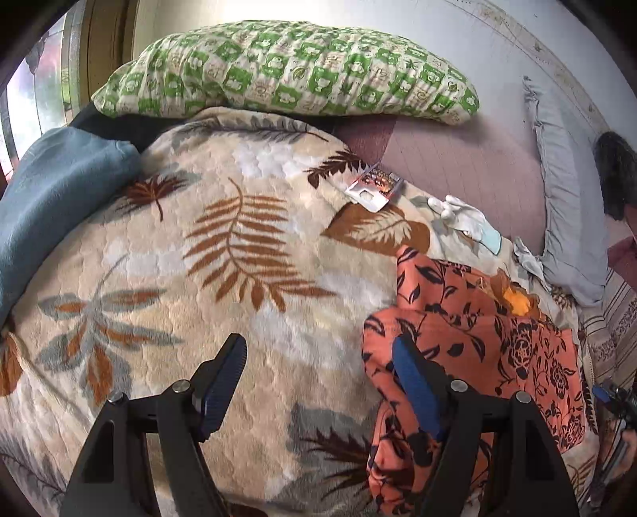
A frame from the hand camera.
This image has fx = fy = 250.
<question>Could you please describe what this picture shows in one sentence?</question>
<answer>Two black grippers reach over a bed with a cream leaf-print blanket, several pillows, a crumpled orange cloth with a dark floral pattern, a small card-like packet and a white glove-like item.</answer>
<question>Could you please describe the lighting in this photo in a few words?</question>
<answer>Bright, with daylight at left.</answer>
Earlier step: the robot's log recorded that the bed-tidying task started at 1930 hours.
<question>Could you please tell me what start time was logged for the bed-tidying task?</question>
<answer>The logged start time was 1930 hours.</answer>
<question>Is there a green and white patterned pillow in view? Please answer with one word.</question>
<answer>Yes</answer>
<question>Report the depth value at the plush leaf-print blanket seen at x=238, y=247. I need it in cm. Round it. Return JSON.</question>
<answer>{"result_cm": 24}</answer>
